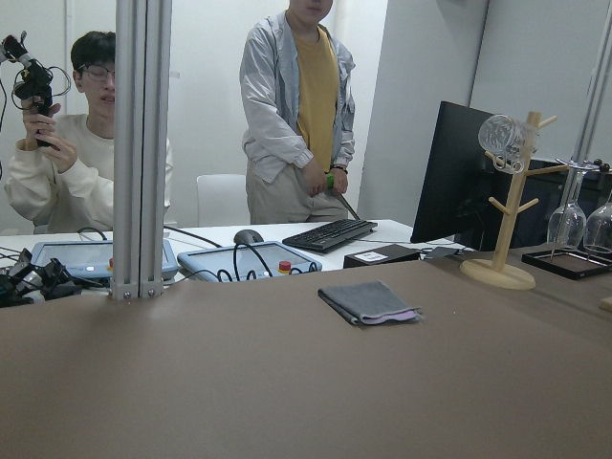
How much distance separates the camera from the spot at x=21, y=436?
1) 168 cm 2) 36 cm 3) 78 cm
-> 2
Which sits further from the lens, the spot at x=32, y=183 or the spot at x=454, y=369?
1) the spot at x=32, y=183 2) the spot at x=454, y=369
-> 1
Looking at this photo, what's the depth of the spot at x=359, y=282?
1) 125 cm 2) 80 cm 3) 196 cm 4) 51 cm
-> 2
